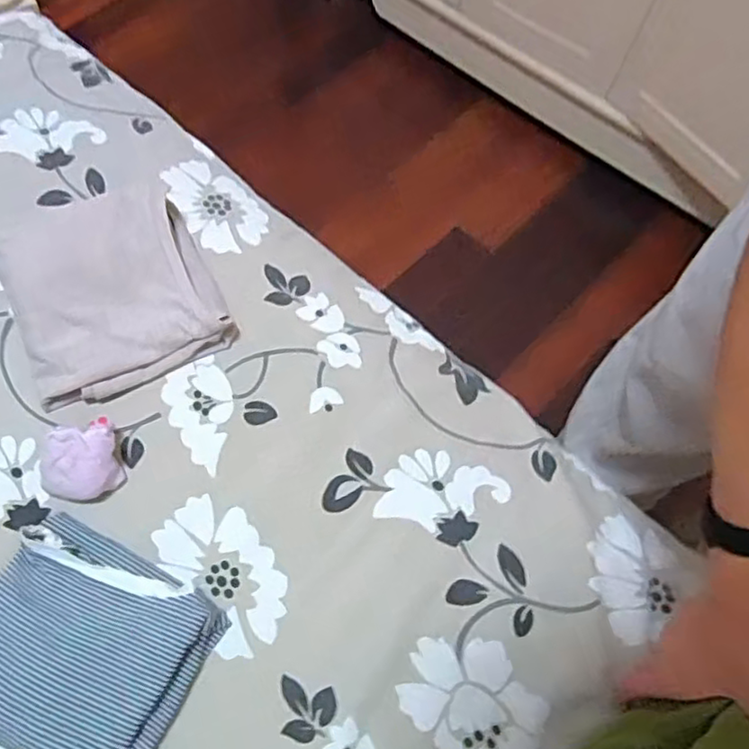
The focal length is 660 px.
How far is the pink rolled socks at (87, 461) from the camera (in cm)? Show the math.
Endpoints: (96, 419), (95, 503)
Physical span: about 7.8 cm
Apparent span = sqrt((96 - 95)^2 + (503 - 419)^2) = 84 px
Depth = focal length * physical span / apparent span = 660 * 7.8 / 84 = 61.3 cm
